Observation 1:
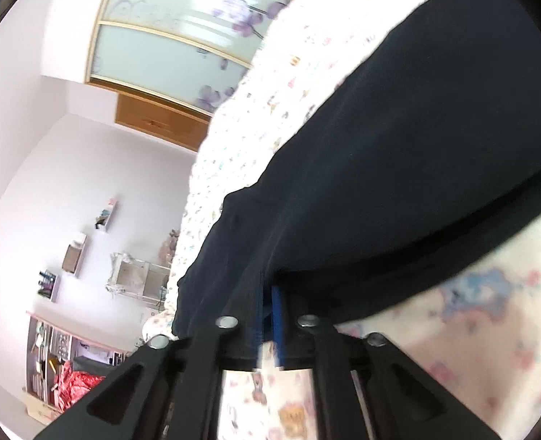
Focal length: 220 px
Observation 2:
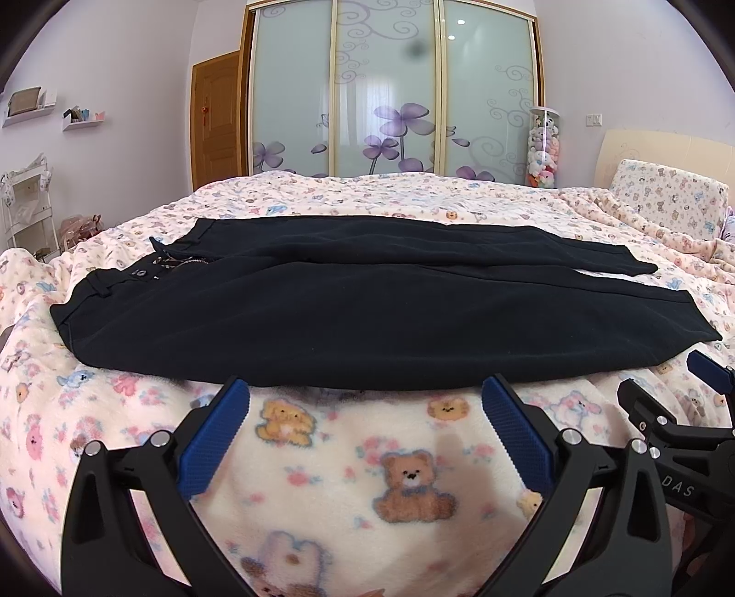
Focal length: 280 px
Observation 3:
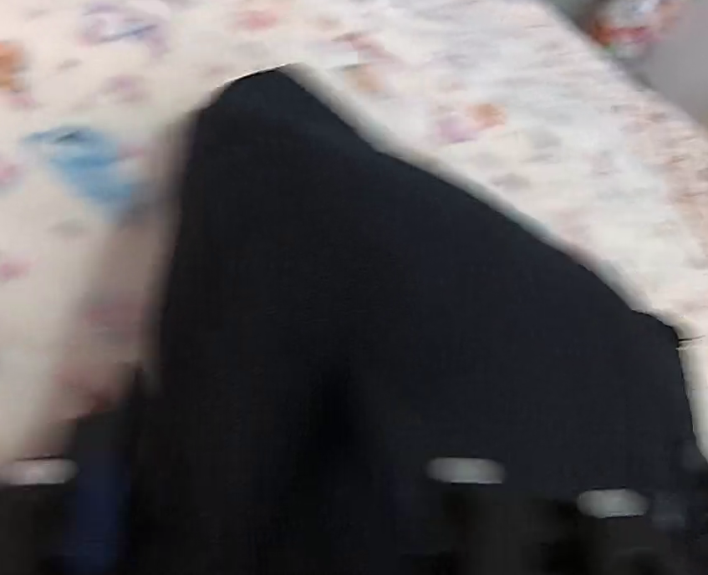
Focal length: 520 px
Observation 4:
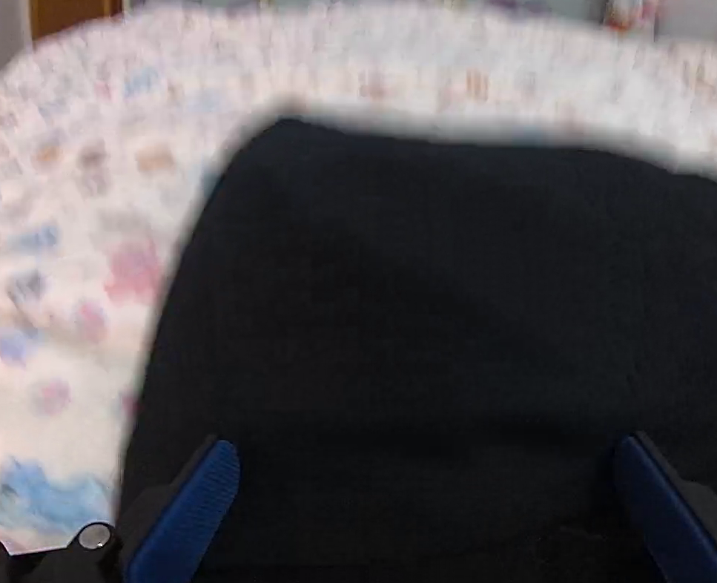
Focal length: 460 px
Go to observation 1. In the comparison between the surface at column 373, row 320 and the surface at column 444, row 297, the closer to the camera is the surface at column 444, row 297.
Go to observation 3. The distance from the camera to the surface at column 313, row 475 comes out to 11 centimeters.
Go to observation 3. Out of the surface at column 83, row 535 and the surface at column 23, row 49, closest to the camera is the surface at column 83, row 535.
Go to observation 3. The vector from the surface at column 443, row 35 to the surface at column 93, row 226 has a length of 42 centimeters.
